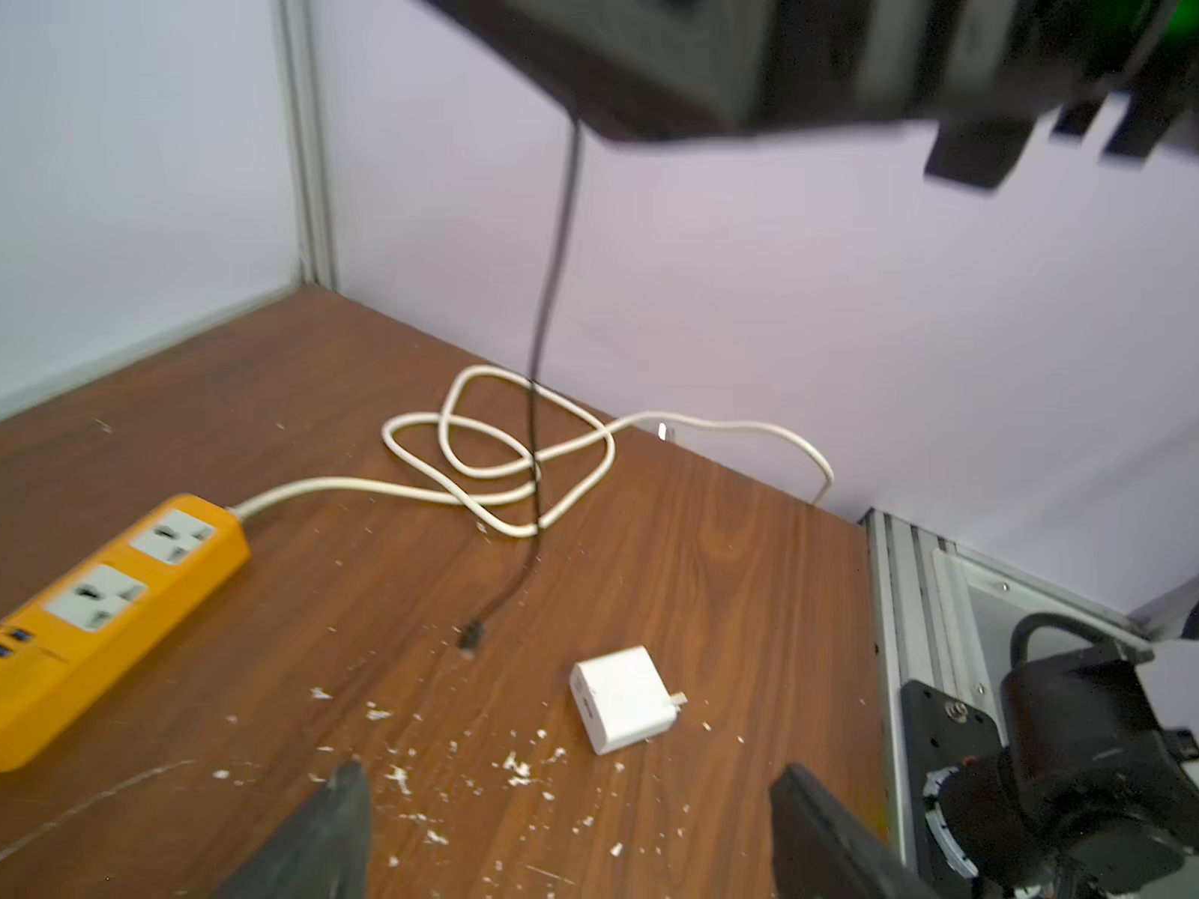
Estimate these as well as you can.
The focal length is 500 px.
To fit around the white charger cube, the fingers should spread 5.6 cm.
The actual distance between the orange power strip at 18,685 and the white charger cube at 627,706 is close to 31.8 cm.
